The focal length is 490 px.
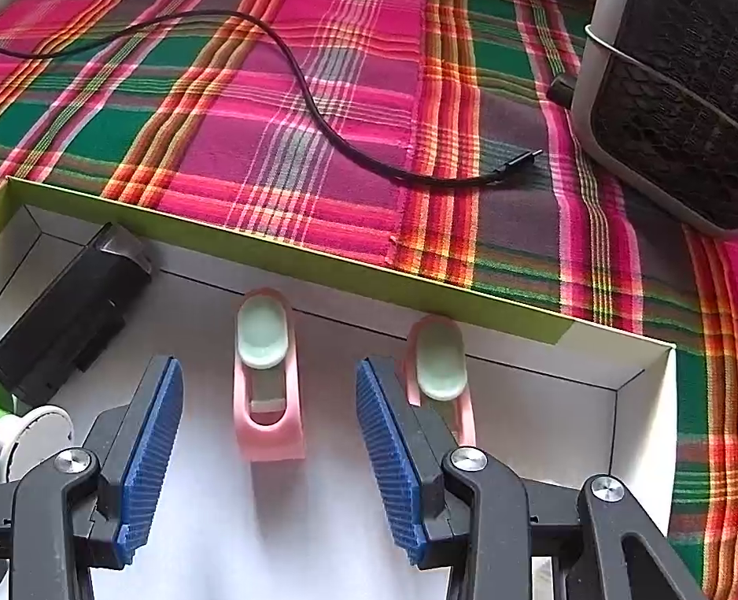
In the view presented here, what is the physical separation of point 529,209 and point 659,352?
0.087 m

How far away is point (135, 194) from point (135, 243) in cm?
5.6

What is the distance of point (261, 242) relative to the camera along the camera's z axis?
0.135 meters

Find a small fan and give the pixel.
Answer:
[711,64]

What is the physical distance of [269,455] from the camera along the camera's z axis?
0.128 m

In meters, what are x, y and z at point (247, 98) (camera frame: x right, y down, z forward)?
(-0.057, -0.099, 0.217)

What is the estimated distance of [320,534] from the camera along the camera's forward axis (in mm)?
128

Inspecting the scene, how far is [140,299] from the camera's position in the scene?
0.519 feet

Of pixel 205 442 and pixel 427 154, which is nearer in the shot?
pixel 205 442

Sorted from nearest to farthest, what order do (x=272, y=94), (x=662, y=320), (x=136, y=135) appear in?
(x=662, y=320)
(x=136, y=135)
(x=272, y=94)

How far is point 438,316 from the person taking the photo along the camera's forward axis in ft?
0.461

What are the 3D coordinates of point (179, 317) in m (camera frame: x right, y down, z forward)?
(-0.064, 0.007, 0.157)

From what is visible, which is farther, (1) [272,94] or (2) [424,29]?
(2) [424,29]

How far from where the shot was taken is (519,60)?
0.260 m

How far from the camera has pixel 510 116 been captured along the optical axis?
0.746ft

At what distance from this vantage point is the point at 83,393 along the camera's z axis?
0.139 meters

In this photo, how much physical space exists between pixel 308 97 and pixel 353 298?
121 mm

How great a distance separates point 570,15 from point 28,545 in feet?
1.351
